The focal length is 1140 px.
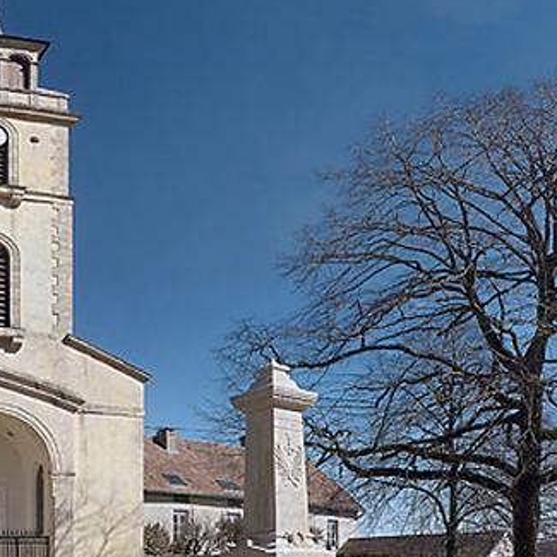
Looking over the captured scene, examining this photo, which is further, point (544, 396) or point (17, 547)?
point (17, 547)

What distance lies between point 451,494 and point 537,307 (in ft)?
16.8

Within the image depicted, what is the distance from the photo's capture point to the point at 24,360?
27168 mm

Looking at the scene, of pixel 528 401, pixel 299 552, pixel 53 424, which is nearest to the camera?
pixel 299 552

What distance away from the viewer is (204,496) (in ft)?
152

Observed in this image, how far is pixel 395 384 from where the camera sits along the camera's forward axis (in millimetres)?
20366

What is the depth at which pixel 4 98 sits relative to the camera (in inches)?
1123

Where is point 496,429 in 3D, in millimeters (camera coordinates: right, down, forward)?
(3904, 2715, 20607)

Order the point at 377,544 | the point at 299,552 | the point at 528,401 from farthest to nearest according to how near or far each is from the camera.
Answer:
the point at 377,544 > the point at 528,401 > the point at 299,552

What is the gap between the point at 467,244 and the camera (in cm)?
2113

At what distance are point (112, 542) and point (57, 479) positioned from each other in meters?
2.12

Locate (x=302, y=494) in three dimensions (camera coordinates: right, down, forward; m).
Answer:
(0.30, 2.75, 14.44)

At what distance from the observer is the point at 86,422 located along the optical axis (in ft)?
90.1

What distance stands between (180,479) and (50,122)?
21.7 m

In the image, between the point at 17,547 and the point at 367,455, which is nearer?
the point at 367,455

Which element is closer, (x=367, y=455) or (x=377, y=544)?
(x=367, y=455)

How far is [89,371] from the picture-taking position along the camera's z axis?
27.8m

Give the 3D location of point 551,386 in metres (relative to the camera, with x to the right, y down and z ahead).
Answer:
(4.73, 1.89, 20.04)

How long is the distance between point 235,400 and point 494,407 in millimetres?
6769

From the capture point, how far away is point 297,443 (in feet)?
48.1

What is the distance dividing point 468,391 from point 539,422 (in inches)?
54.2

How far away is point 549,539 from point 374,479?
1625 centimetres

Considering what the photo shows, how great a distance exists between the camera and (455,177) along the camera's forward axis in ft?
69.4
